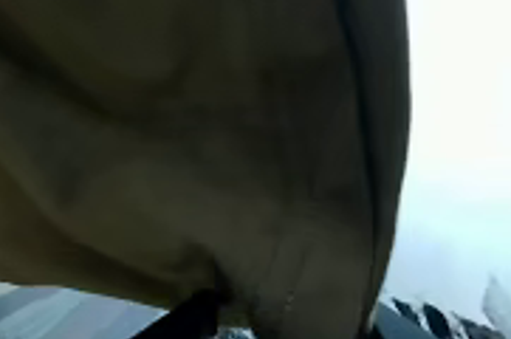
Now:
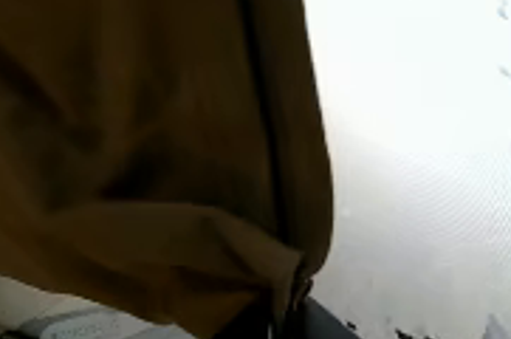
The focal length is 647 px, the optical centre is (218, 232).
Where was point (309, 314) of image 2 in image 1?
on the gripper
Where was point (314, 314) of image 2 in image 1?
on the gripper
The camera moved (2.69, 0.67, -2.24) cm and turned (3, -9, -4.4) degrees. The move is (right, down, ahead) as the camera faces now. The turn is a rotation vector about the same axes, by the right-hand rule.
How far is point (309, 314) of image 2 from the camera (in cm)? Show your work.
Match in image 1: it moves with the camera, so can't triangulate
Estimated depth ~ 14.7 cm
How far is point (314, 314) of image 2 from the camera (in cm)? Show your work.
Match in image 1: it moves with the camera, so can't triangulate
Estimated depth ~ 14.7 cm
